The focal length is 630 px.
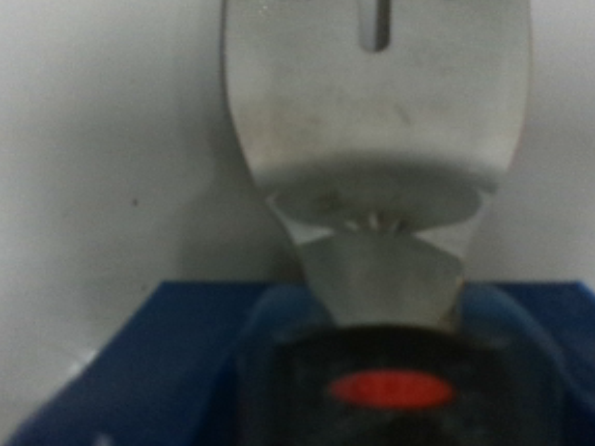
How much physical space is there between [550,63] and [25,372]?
8.4 centimetres

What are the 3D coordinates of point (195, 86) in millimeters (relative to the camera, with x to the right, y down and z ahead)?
(-15, -20, 93)

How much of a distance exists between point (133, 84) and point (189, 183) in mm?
17

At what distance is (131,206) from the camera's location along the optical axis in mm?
90

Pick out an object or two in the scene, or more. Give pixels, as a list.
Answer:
- metal spatula (380, 110)

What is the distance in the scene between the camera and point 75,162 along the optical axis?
92 mm

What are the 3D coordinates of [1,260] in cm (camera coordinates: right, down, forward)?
(-4.1, 0.5, 9.0)

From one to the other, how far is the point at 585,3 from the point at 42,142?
0.081 m

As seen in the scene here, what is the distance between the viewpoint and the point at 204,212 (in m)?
0.089

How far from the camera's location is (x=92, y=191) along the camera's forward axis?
0.091 m

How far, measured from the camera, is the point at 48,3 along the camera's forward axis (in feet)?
0.317

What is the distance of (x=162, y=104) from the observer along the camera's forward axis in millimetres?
93

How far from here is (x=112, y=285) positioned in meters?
0.088

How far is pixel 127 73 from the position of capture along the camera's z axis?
3.69 inches

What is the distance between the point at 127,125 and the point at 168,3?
0.020 m
